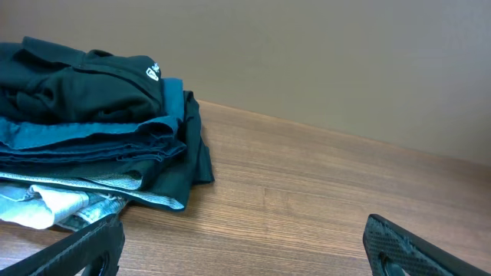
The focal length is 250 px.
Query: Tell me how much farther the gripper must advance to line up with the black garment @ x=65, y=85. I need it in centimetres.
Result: 19.3 centimetres or so.
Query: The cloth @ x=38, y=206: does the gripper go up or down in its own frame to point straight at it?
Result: You'd move down.
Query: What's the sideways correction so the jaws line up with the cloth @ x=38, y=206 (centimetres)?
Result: Just about 19.9 centimetres left.
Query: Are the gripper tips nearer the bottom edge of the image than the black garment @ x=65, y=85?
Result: Yes.
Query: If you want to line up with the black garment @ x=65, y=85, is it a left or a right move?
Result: My answer: left.
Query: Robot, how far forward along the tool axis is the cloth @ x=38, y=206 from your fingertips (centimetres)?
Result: Approximately 11.2 centimetres.
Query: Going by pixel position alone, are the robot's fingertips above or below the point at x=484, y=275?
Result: The robot's fingertips appear above the point at x=484, y=275 in the shot.
